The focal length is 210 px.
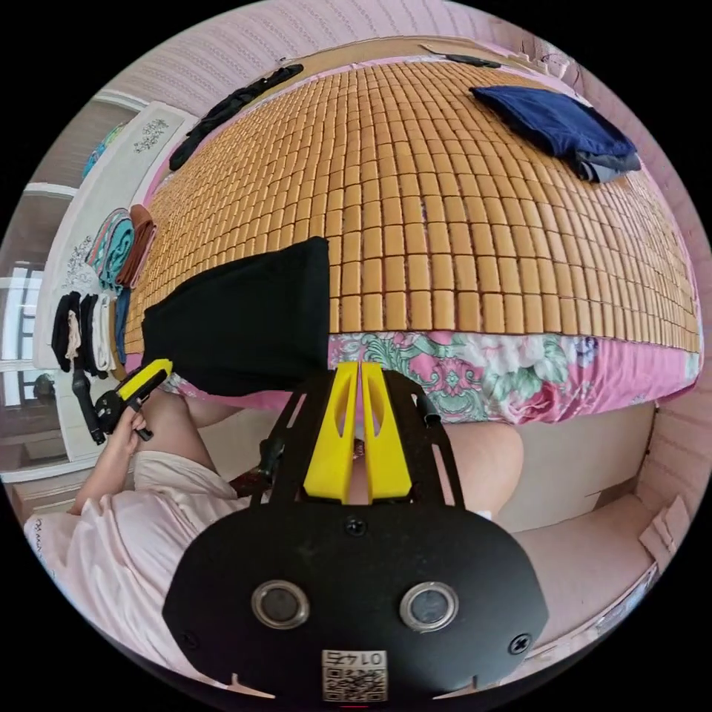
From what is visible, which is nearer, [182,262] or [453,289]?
[453,289]

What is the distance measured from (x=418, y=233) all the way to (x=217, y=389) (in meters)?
0.345

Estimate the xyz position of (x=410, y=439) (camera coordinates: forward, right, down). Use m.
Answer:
(0.073, 0.020, 0.028)

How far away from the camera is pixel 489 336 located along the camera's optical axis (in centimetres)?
17.3

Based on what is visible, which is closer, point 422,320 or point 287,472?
point 287,472

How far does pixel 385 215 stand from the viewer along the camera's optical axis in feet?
0.631

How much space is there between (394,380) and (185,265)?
1.528 feet

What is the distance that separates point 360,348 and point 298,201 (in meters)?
0.227

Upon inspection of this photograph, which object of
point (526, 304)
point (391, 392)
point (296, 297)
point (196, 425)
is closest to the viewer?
point (391, 392)

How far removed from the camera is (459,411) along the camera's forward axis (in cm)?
20.0

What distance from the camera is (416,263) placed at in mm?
186

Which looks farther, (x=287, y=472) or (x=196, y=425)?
(x=196, y=425)

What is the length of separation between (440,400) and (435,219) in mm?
187

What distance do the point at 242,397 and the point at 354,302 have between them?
0.702 feet

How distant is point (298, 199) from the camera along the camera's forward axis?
0.232 meters

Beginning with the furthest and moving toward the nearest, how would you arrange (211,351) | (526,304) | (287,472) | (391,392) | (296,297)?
(211,351) → (296,297) → (526,304) → (391,392) → (287,472)

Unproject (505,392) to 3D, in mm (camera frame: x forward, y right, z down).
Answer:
(175, 147, 29)

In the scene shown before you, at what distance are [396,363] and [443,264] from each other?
0.357 ft

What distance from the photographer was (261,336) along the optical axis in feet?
0.776

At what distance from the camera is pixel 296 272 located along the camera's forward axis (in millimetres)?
219

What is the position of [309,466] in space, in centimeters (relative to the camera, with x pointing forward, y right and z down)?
(6.4, -1.6, 3.5)

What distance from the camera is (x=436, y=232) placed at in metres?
0.179

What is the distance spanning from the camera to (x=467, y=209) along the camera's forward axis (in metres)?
0.168
